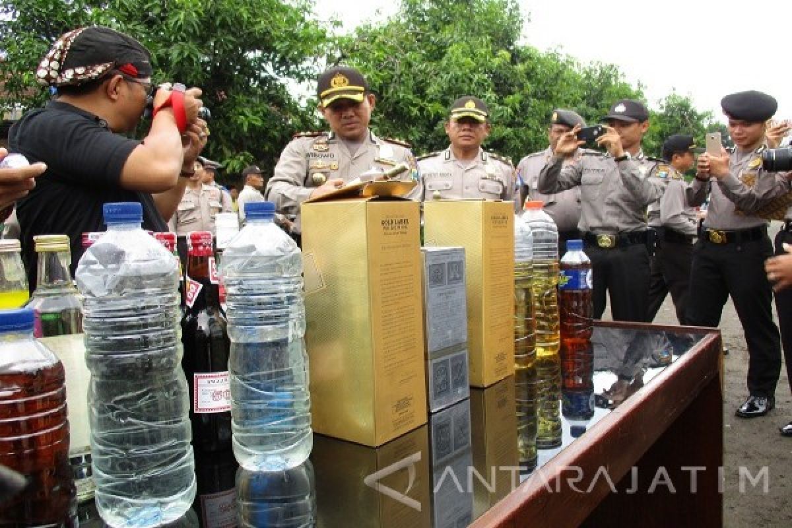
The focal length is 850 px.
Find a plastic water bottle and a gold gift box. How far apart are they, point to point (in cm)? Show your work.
Plastic water bottle: pixel (268, 344), depth ≈ 115.9 cm
Gold gift box: pixel (365, 317), depth ≈ 120.2 cm
Gap in the image plane ≈ 13.5 cm
Depth gap = 120.2 - 115.9 = 4.3 cm
Straight-line distance = √(gap in the image plane² + depth gap²) = √(13.5² + 4.3²) = 14.2 cm
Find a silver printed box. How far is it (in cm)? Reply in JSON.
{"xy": [444, 297], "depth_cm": 135.8}
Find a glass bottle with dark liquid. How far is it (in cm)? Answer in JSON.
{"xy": [205, 348], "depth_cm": 115.9}
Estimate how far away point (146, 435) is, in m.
1.049
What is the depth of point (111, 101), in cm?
169.4
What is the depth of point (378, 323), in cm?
120.7
